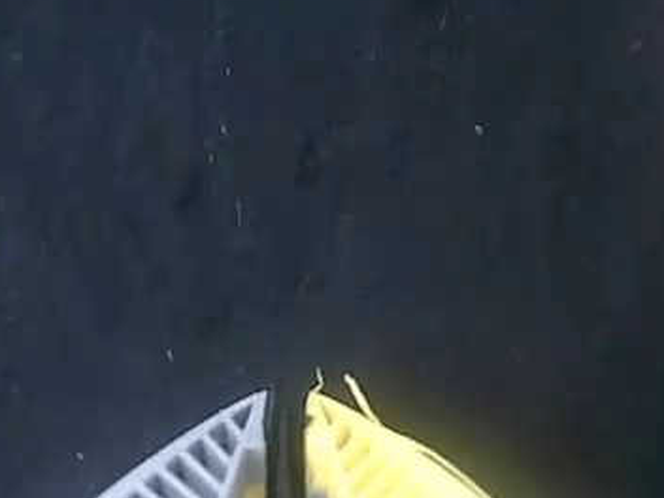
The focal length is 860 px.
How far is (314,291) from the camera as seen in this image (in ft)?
0.562

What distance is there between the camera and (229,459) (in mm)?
114

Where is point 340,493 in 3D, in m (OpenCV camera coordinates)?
(0.001, 0.031, 0.107)

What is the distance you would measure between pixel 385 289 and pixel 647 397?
5.4cm

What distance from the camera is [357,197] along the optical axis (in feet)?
0.586

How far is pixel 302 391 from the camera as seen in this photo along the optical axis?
0.537 feet

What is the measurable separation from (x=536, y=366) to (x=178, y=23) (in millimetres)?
109

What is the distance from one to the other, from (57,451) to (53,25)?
95 millimetres

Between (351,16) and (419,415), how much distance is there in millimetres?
91

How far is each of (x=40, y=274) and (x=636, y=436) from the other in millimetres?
121

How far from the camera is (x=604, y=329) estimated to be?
0.165 metres

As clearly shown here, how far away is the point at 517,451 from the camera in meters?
0.157

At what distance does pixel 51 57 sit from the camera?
7.65 inches

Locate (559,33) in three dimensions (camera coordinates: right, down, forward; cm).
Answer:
(5.0, -4.8, 19.1)

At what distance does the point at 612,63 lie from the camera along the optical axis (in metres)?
0.187

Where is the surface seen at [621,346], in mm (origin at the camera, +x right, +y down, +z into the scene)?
(56, 19, 164)

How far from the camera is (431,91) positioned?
0.187 meters
